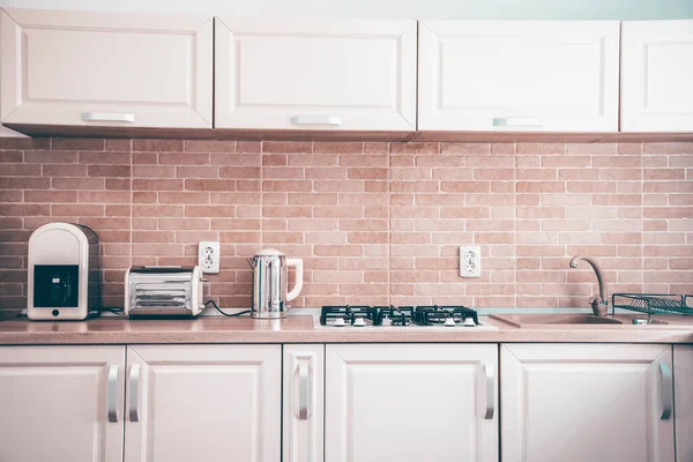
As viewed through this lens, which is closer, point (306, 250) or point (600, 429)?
point (600, 429)

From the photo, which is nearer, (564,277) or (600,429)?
(600,429)

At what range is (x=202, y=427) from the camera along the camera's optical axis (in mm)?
1922

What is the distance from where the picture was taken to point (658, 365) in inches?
77.3

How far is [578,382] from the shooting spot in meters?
1.96

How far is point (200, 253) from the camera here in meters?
2.46

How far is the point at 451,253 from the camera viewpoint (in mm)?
2520

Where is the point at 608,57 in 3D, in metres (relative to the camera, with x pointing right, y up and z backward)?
(1.01, 0.67, -2.20)

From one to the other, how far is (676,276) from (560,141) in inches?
31.2

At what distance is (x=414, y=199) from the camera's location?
2.52 meters

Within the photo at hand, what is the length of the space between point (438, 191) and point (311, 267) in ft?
2.15

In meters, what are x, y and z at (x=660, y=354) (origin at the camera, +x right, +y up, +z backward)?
(1.08, -0.42, -1.97)

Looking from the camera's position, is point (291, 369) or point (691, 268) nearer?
point (291, 369)

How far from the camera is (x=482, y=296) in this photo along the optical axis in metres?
2.52

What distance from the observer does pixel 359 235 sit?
98.6 inches

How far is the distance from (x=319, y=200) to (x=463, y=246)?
67 centimetres

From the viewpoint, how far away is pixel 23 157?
95.5 inches

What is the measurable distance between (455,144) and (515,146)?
0.88 feet

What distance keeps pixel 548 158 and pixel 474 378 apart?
1.11 metres

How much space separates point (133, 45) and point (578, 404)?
6.74 ft

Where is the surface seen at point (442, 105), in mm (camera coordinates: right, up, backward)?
(370, 480, -2184)
